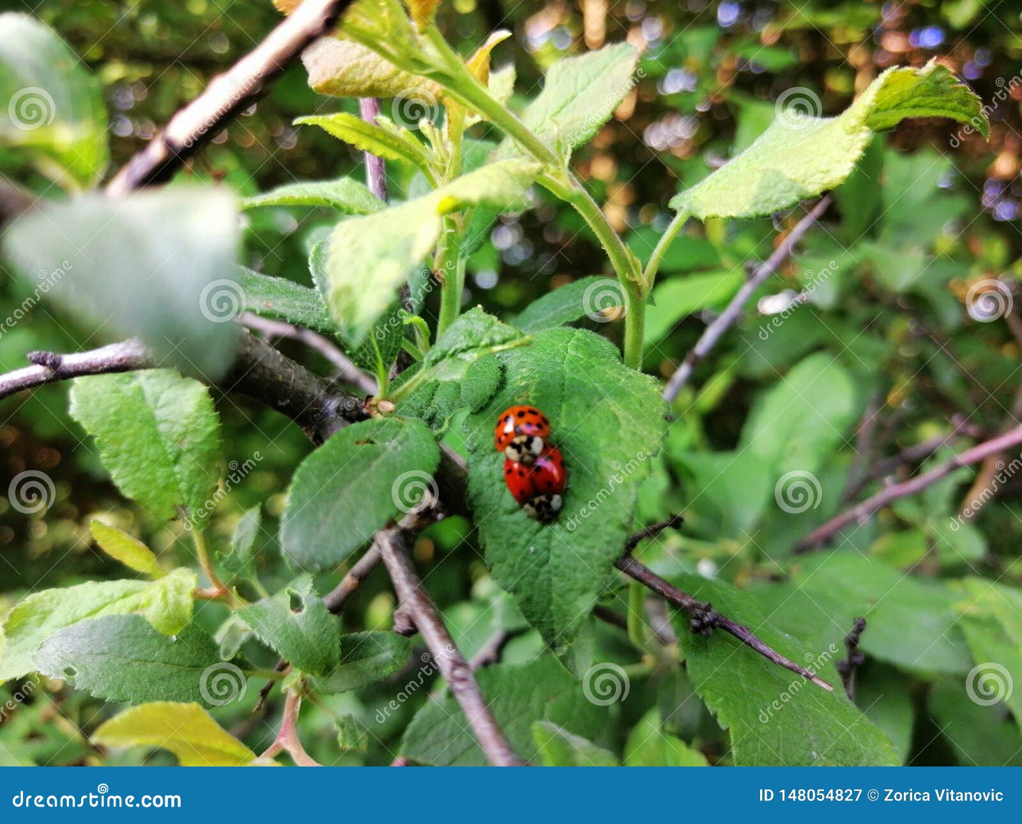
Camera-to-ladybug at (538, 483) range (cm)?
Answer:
8.7 cm.
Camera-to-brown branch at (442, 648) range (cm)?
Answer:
8.6 cm.
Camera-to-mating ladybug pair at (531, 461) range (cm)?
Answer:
8.6 cm.
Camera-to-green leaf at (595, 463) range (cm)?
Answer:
8.9 cm.
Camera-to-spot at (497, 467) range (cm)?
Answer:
9.1 cm.
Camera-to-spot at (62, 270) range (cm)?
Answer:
6.2 cm.
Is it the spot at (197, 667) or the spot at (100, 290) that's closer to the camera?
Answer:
The spot at (100, 290).
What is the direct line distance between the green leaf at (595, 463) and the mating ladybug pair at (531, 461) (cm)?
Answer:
0.6 cm.
